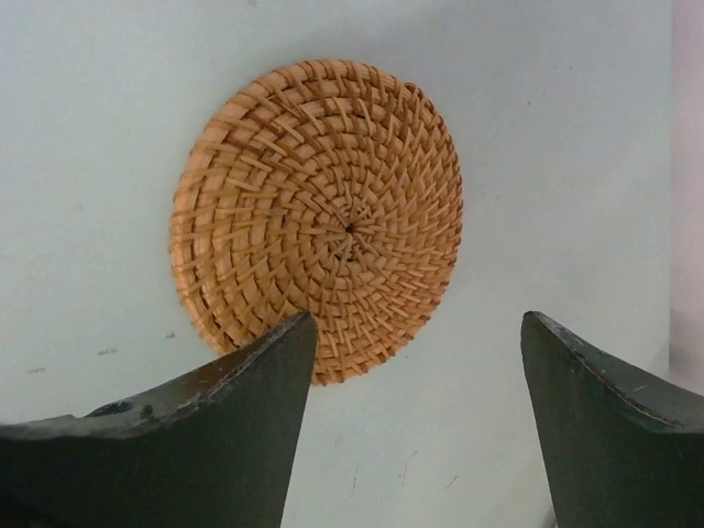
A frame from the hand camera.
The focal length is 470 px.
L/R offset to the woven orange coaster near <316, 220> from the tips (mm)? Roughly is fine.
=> 31 mm left
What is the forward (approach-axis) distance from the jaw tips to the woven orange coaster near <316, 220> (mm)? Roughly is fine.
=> 24 mm
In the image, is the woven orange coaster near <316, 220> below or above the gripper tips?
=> above
